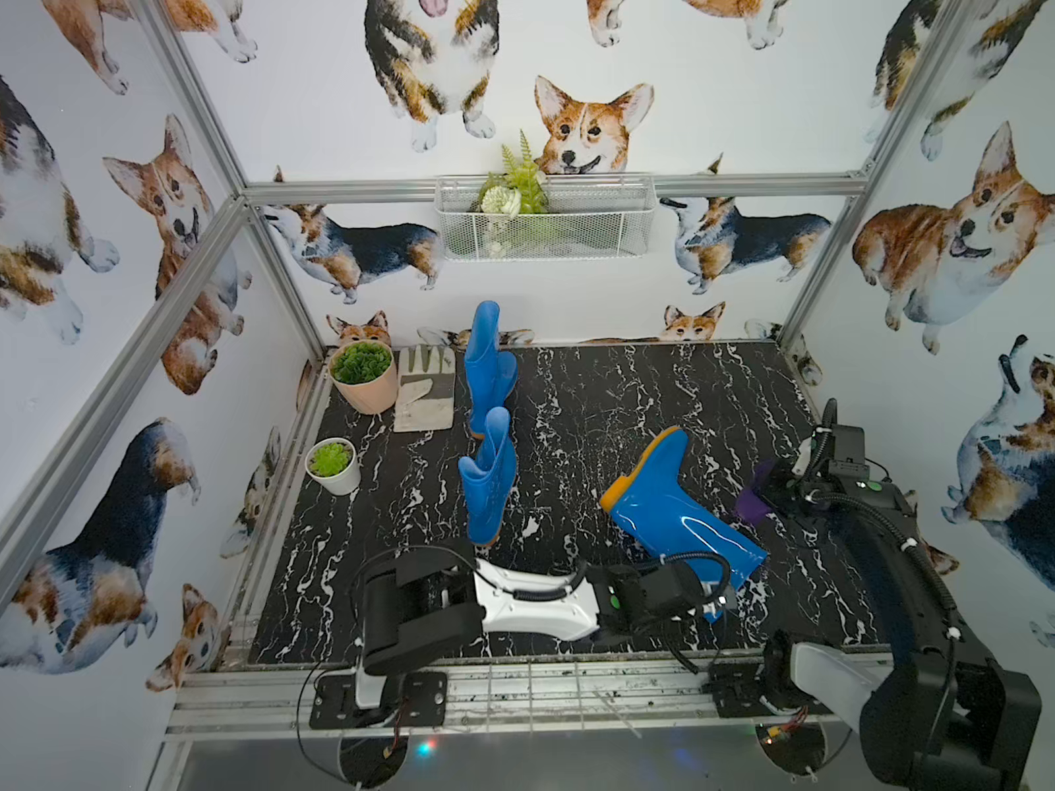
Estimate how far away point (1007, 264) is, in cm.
70.8
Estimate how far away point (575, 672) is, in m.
0.787
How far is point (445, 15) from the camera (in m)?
0.753
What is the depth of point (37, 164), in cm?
55.4
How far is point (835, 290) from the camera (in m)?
1.124
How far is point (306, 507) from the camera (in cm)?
96.9
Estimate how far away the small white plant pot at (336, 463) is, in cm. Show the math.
Endpoints: (318, 481), (354, 445)
True size ≈ 9.1 cm
Apparent size = √((354 - 318)² + (481 - 445)²) = 51 px
Focal length ≈ 490 px
Distance = focal length · true size / apparent size = 490 · 9.1 / 51 = 87.4 cm
